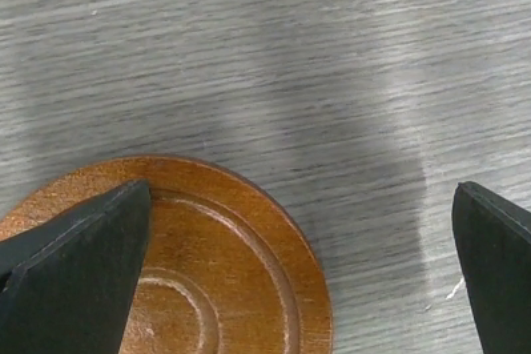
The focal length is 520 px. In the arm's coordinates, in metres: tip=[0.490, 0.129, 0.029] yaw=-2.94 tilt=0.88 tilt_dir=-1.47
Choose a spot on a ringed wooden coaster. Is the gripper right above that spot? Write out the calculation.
Ringed wooden coaster: pixel (226, 350)
Spot straight below the gripper: (293, 187)
Error right in the image ≈ -0.021 m
Error up in the image ≈ -0.050 m
Image right, in the arm's axes = (cos(yaw), sin(yaw)) = (cos(-2.94), sin(-2.94)) = (-0.980, -0.200)
Image up, in the arm's axes = (-sin(yaw), cos(yaw)) = (0.200, -0.980)
Move = error right × image right + error up × image up = -0.021 × (-0.980, -0.200) + (-0.050) × (0.200, -0.980) = (0.011, 0.053) m
Goal = tip + move = (0.490, 0.129) + (0.011, 0.053) = (0.501, 0.182) m
Distance to move = √(0.011² + 0.053²) = 0.054 m
Lined up (within 0.02 m)? 0.054 ≥ 0.02, so no
